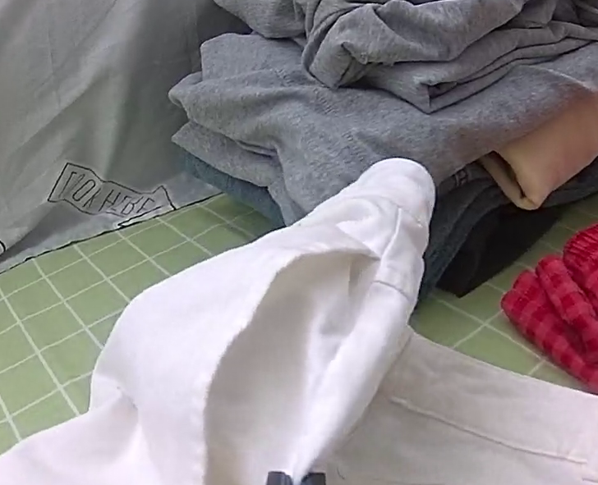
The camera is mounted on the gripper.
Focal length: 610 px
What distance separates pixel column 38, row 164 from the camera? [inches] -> Estimated at 19.3 in.
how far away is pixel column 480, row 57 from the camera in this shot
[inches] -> It's about 13.2 in away.
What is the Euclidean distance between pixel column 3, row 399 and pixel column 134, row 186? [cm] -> Just about 25.1 cm.
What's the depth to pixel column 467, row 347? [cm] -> 35.4 cm or so.
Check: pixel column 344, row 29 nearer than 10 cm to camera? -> no
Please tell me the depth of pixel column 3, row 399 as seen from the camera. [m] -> 0.350 m, roughly.
